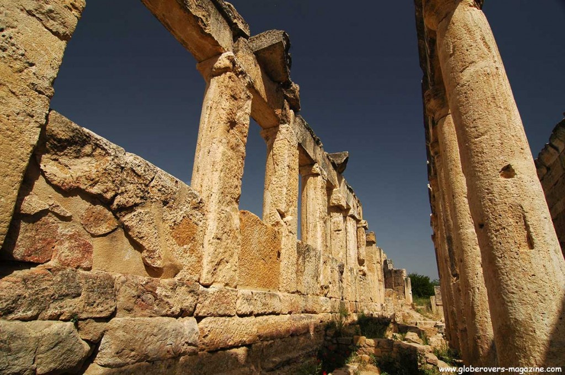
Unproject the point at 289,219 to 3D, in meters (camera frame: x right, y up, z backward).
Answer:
(0.14, -0.59, -6.05)

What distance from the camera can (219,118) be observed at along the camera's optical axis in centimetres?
439

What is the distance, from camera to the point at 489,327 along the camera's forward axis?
14.3 ft

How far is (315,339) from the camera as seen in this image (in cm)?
616

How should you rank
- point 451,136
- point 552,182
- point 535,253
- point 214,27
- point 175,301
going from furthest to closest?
point 552,182
point 451,136
point 214,27
point 175,301
point 535,253

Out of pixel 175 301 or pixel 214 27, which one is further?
pixel 214 27

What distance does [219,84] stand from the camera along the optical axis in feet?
15.1

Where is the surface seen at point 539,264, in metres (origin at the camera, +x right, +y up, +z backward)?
(2.01, -0.61, -2.56)

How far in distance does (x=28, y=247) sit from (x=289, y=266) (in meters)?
4.09

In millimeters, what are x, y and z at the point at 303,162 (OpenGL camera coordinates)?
(516, 626, -8156)

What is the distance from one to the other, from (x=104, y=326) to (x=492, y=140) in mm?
3689

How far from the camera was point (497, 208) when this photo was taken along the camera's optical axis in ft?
9.27

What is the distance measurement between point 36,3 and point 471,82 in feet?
12.7

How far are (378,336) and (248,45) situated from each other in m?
7.19

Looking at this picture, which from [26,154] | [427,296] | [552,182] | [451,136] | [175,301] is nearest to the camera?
[26,154]

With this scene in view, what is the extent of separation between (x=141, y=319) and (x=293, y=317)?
10.5 feet

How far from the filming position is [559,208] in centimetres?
770

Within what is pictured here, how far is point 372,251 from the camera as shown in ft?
52.1

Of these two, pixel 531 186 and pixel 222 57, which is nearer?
pixel 531 186

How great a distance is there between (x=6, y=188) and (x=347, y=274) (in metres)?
8.58

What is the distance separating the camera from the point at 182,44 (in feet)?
15.2

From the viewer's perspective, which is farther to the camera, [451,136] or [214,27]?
[451,136]

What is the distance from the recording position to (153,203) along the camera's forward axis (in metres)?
3.19
